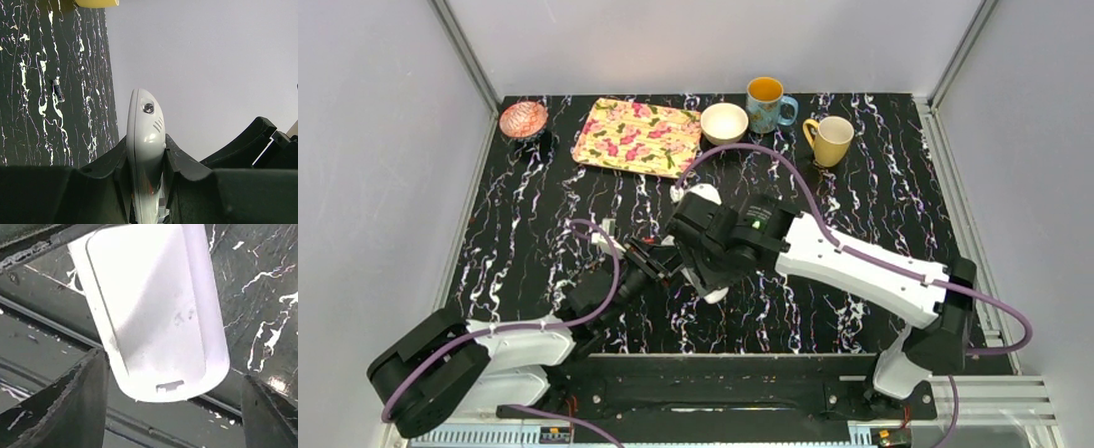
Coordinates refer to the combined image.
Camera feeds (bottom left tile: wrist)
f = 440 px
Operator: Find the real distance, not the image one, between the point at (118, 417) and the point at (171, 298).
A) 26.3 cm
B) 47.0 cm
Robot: A)
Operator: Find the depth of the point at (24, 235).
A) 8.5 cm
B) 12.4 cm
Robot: B)
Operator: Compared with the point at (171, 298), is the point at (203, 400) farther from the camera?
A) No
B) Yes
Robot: B)
